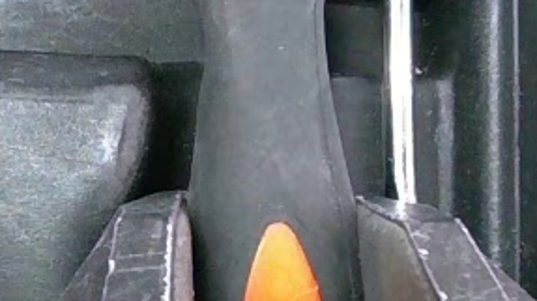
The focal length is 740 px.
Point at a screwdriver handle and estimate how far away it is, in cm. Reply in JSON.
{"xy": [270, 257], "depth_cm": 8.5}
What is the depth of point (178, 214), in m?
0.088
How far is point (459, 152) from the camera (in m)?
0.115
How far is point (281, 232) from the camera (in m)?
0.086
